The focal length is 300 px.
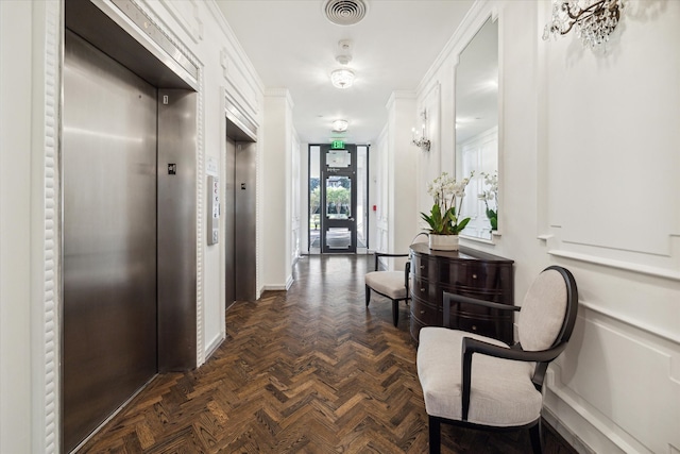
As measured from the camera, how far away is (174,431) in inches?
69.0

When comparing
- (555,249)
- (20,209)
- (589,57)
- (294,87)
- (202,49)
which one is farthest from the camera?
(294,87)

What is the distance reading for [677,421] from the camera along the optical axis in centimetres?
114

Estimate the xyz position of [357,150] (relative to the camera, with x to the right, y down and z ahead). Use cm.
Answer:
(52, -227, 892)

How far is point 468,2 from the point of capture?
2.73 m

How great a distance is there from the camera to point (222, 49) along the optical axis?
2.94 metres

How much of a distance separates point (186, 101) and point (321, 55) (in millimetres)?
1984

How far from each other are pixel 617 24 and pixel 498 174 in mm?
1165

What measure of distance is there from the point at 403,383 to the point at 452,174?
7.26 feet

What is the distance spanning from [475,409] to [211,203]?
238 cm

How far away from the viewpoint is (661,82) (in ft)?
3.84

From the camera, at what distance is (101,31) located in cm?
158

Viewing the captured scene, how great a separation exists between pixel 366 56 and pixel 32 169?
348cm

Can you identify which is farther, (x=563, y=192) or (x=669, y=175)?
(x=563, y=192)

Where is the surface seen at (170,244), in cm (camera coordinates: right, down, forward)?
(-131, 13, 233)

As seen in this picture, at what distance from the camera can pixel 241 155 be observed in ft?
13.5

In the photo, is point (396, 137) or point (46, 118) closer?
point (46, 118)

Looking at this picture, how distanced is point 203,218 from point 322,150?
263 inches

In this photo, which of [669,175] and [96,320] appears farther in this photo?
[96,320]

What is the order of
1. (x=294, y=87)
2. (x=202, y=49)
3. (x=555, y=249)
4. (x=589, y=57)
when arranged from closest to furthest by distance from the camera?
(x=589, y=57)
(x=555, y=249)
(x=202, y=49)
(x=294, y=87)

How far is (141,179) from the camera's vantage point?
7.02ft

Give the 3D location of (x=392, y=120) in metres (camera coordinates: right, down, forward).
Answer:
(0.88, -1.78, 5.05)

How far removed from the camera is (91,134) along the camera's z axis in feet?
5.61
